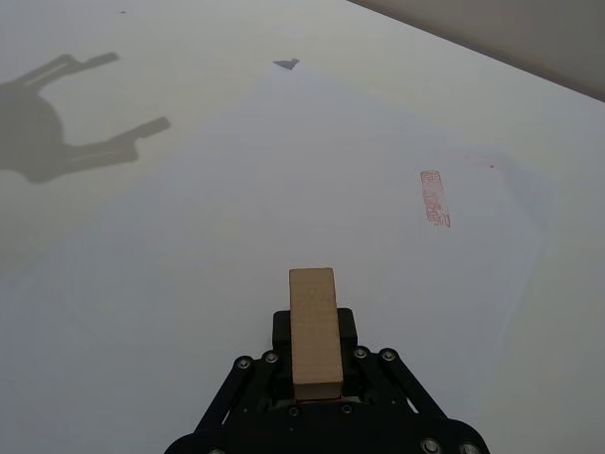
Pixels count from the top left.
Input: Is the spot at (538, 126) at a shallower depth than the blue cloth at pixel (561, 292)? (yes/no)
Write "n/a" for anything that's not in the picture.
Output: n/a
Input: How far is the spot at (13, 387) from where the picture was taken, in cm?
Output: Depth: 16.5cm.
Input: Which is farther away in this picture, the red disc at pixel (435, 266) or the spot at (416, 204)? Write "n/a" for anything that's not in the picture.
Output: n/a
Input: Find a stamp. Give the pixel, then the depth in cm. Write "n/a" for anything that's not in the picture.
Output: (314, 327), 12.8cm
